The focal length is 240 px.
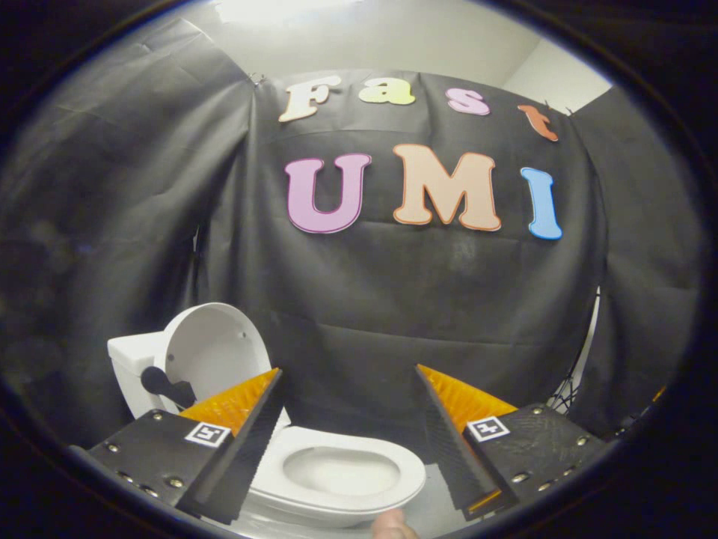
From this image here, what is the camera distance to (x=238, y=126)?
28.83 inches

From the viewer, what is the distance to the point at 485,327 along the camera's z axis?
0.612m

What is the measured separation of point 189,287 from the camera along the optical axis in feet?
2.162

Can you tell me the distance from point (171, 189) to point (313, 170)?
1.569 ft

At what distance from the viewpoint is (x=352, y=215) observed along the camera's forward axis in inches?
28.43

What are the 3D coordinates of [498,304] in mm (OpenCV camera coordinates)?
(398, 109, 613)

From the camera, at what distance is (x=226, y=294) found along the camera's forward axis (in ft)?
2.370

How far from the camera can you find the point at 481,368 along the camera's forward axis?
0.597 meters

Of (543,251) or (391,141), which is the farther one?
(391,141)

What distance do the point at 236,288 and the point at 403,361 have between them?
1.937 ft

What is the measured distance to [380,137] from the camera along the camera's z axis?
0.724 meters

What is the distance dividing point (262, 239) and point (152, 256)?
0.374 m

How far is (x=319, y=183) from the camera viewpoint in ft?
2.478

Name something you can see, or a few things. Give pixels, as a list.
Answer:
- toilet lid (214, 349)
- seat (343, 471)
- tank (132, 368)

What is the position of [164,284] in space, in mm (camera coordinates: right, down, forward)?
(-584, 46, 571)

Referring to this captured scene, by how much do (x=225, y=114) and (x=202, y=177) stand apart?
36.5 cm
